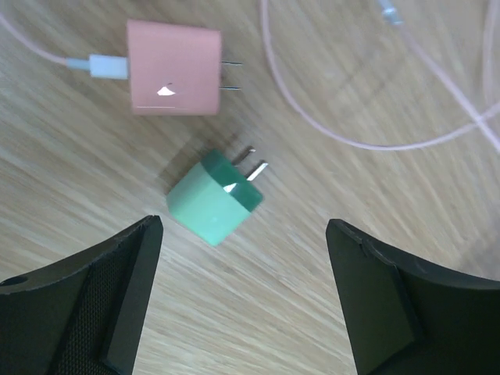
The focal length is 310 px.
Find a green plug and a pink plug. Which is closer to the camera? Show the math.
Green plug: at (215, 197), depth ≈ 16.8 cm
Pink plug: at (173, 69), depth ≈ 14.1 cm
Compare the depths: 14.1 < 16.8
Closer: pink plug
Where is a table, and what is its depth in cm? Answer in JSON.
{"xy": [70, 187], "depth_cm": 17.0}
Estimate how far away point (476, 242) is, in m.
0.34
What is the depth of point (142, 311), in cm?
12.3
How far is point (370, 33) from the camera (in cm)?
20.0
